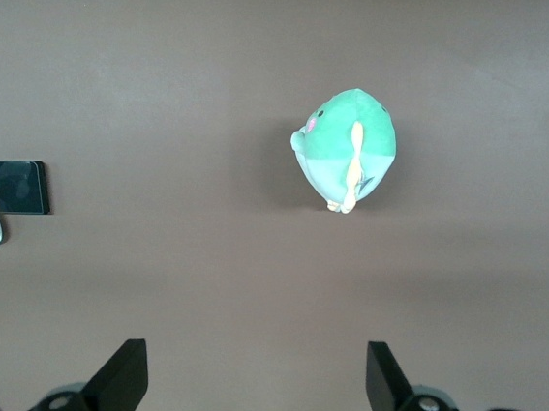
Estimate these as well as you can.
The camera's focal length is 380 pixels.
depth of pixel (174, 208):
60 centimetres
pixel (249, 70) observed depth:
56 centimetres
pixel (37, 249) z distance from camera:
63 centimetres
pixel (36, 68) camera depth:
58 centimetres
pixel (174, 208) / pixel (36, 68) distance:
29 centimetres
pixel (198, 63) depth estimate:
56 centimetres
real distance pixel (198, 63) to pixel (249, 70):
8 centimetres
lens-to-pixel (437, 383) distance:
62 centimetres
